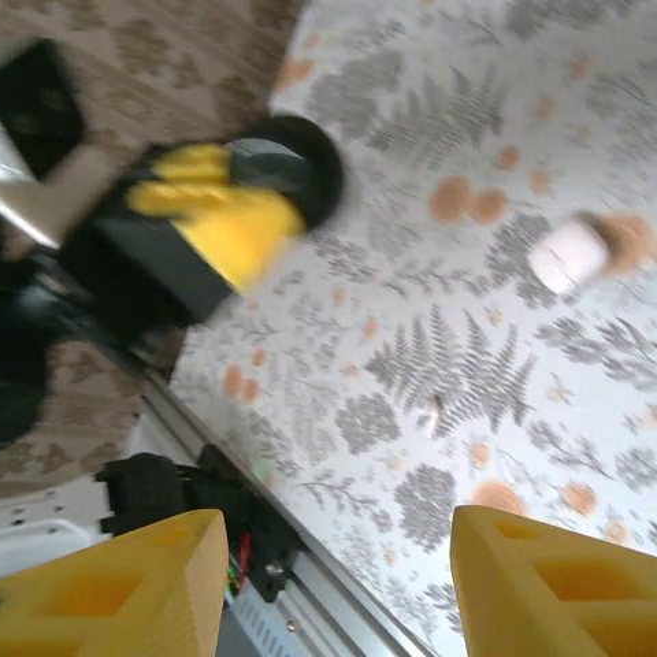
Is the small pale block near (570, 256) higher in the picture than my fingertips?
Yes.

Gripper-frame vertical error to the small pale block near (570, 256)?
The gripper should go 0.031 metres down.

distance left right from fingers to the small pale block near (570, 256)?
Looks like 0.154 metres right.

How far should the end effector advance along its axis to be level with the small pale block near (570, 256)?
About 0.259 metres.

